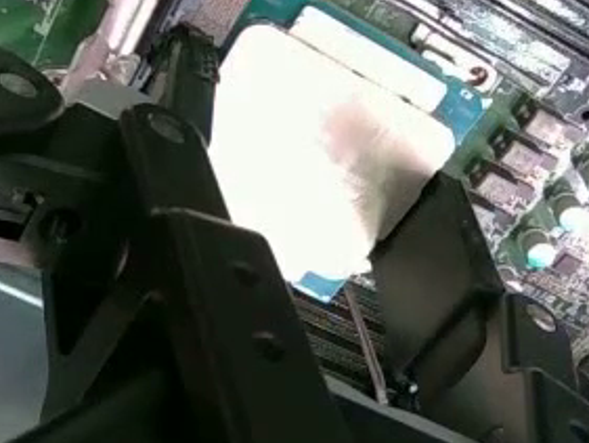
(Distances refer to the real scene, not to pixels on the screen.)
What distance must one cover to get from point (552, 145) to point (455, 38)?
0.04m

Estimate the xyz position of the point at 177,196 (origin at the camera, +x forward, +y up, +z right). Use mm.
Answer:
(98, 3, -14)

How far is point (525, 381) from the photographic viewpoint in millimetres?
105

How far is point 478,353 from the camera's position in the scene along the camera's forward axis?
4.86 inches

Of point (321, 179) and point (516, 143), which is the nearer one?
point (321, 179)

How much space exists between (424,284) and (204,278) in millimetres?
69

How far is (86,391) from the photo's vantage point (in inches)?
3.75

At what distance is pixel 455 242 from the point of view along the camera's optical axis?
0.464 feet

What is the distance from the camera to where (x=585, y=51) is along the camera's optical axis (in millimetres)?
210

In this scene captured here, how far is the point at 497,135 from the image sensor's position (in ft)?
0.74

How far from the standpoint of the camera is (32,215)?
10.5 centimetres

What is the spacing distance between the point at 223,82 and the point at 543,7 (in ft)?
0.33

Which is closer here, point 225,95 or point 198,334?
point 198,334

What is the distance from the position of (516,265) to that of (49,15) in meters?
0.15

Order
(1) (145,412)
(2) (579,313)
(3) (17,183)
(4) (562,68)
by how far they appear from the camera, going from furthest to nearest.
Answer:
1. (2) (579,313)
2. (4) (562,68)
3. (3) (17,183)
4. (1) (145,412)

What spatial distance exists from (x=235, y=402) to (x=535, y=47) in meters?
0.16

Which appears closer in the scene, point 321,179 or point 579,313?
point 321,179

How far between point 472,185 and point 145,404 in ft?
0.55

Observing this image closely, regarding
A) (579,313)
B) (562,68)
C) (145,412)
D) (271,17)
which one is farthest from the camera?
(579,313)

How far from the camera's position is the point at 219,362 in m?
0.08

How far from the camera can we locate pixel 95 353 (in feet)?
0.32

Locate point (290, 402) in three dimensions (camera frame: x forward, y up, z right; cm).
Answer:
(7.5, -1.6, 0.0)

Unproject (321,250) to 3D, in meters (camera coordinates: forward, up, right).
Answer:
(0.164, -0.006, 0.005)
